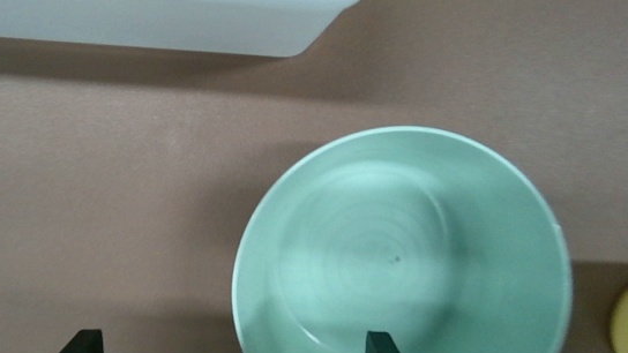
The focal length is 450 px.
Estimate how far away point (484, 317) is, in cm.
18.7
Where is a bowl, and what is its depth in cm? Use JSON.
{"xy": [409, 254], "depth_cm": 20.1}
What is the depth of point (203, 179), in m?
0.20
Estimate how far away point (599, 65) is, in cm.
19.5
